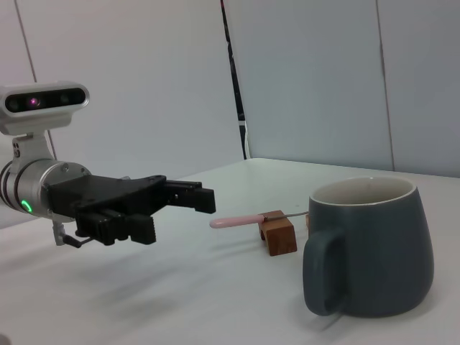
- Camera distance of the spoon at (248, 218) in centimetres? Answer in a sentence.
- The camera sees the spoon at (248, 218) at a depth of 47.7 cm.
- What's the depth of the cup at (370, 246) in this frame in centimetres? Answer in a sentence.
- Looking through the camera, the cup at (370, 246) is about 30.2 cm away.
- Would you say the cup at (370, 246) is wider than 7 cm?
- Yes
